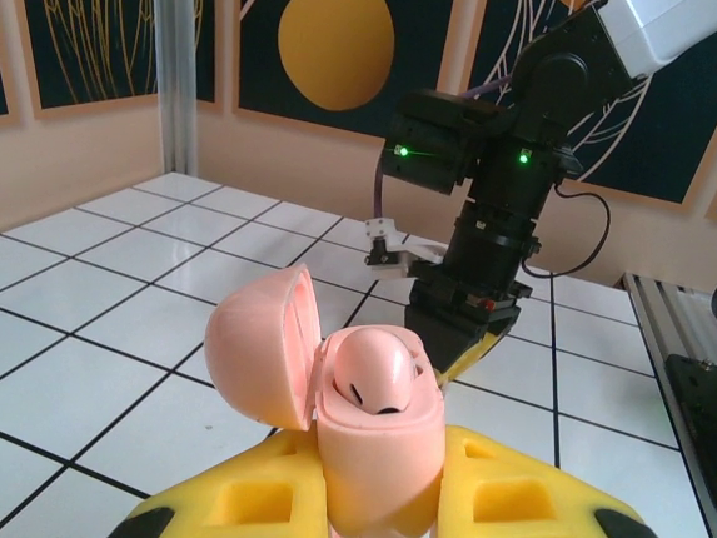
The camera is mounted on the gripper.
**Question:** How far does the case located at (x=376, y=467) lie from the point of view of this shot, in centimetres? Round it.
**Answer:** 7

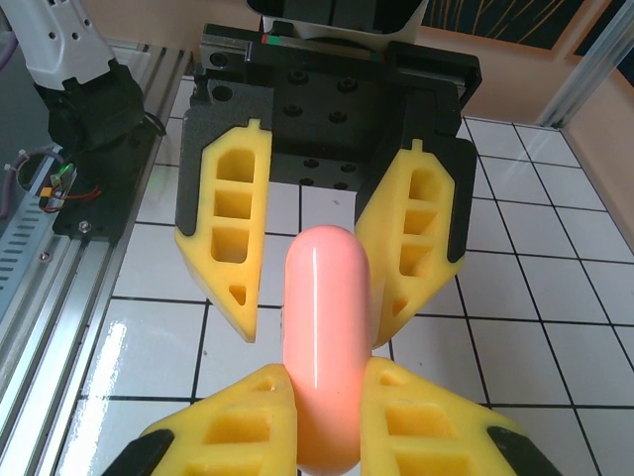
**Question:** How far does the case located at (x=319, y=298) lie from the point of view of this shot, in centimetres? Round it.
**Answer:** 9

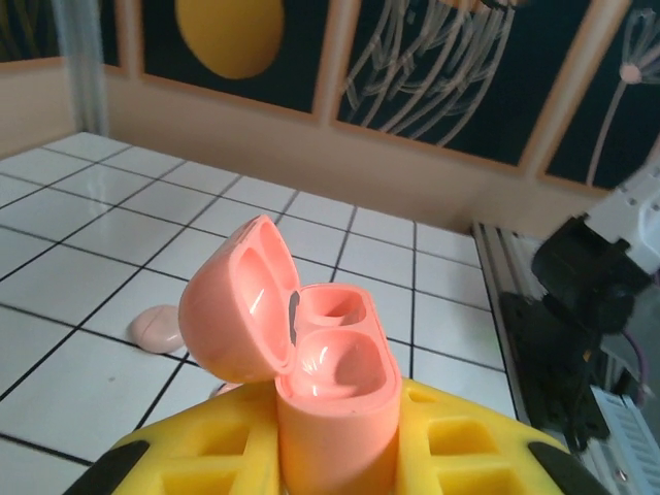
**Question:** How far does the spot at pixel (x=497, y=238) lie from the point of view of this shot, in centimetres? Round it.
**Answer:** 68

